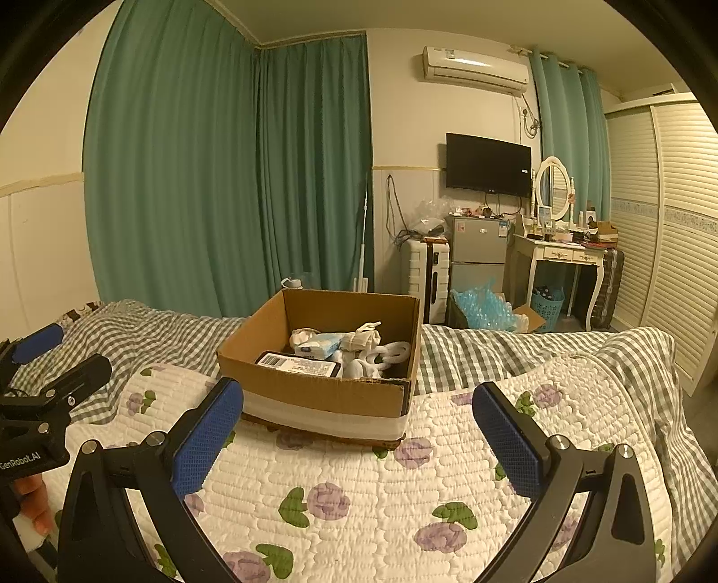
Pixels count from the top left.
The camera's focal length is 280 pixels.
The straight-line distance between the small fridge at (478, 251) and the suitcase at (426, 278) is 0.4 m.
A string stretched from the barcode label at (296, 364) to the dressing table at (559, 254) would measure 1.9 m.
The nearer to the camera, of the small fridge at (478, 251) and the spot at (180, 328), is the spot at (180, 328).
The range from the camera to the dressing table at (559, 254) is 1.5 m.
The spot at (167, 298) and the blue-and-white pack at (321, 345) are 1.1 m apart.
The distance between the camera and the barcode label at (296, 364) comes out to 0.3 m.
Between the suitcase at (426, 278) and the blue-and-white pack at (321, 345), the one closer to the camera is the blue-and-white pack.
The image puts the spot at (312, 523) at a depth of 0.2 m.
